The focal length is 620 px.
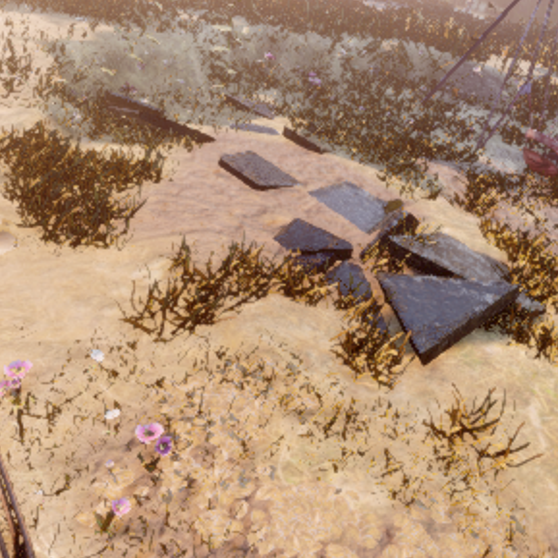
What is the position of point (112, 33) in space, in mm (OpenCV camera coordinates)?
(-3818, -5807, 14746)

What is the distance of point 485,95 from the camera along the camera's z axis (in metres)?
20.1

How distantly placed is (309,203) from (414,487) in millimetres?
6045

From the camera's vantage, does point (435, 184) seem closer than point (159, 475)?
No

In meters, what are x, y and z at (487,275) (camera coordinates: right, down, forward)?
(3.13, -0.05, 8.95)

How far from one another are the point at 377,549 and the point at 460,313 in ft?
11.2

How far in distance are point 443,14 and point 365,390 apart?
109ft

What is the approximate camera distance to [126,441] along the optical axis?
5.37 meters

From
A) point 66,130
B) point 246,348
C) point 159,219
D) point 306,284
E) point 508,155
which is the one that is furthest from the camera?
point 508,155

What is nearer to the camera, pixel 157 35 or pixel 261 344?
pixel 261 344

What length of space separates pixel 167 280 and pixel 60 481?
2.77 metres

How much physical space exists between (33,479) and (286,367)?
7.16ft

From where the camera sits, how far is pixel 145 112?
1193 centimetres

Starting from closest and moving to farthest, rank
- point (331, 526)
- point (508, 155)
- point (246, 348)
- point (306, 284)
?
point (331, 526) < point (246, 348) < point (306, 284) < point (508, 155)

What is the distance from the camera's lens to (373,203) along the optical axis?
10748 millimetres

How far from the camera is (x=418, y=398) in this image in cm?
662

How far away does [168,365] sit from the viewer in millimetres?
6184

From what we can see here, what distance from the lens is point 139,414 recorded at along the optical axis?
18.4 ft

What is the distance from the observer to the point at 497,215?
11.3 meters

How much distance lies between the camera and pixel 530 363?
7.38m

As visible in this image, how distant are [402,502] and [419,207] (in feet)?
22.8

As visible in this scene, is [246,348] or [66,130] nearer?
[246,348]

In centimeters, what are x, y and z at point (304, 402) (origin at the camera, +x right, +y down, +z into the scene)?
(28, 109, 598)
